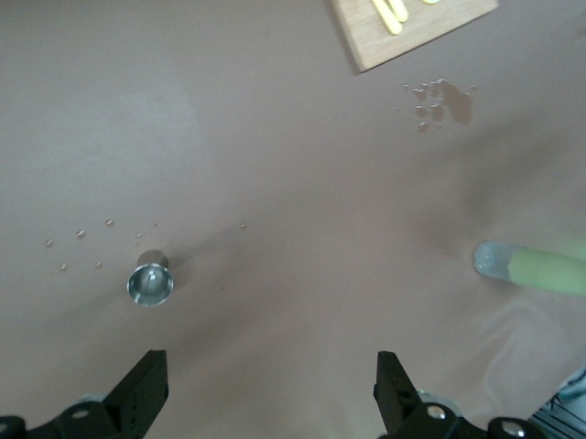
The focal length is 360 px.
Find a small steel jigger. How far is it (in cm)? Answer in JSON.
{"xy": [149, 283], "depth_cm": 47.9}
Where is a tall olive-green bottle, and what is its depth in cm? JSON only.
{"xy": [541, 268], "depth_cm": 59.8}
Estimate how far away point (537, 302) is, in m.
0.81
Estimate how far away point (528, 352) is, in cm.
81.5
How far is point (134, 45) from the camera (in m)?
0.47
